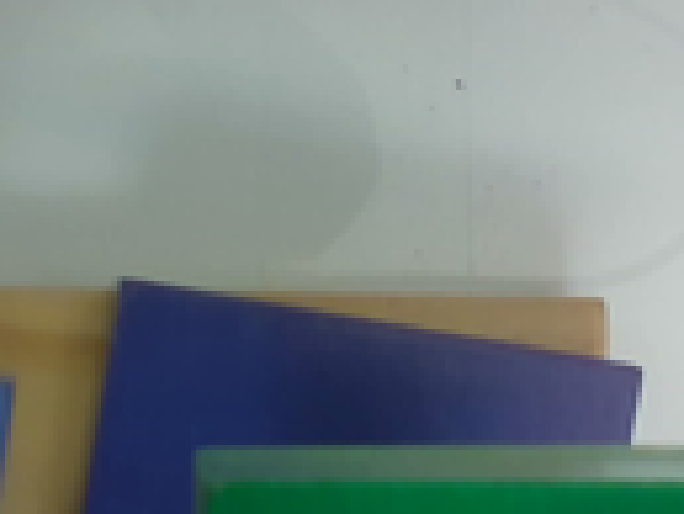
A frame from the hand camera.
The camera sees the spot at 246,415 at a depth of 9 in.
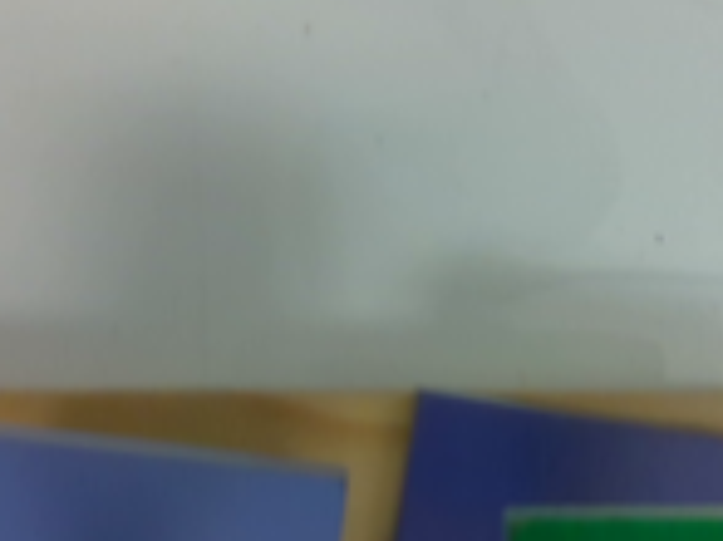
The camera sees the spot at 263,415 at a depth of 13 in.
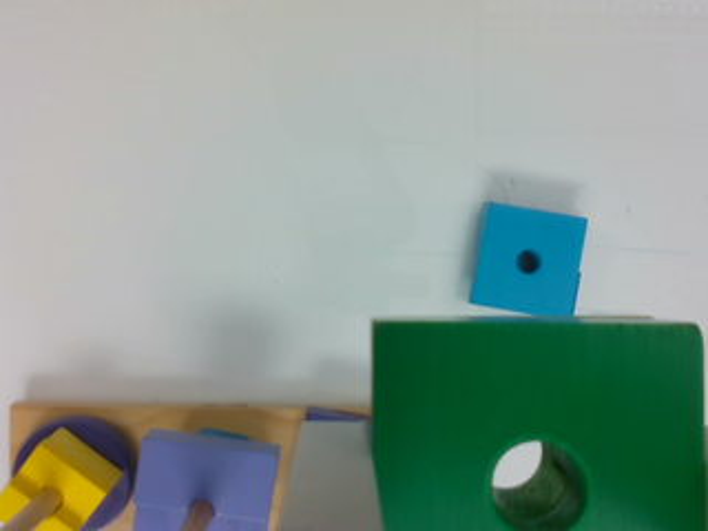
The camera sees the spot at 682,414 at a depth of 4 in.
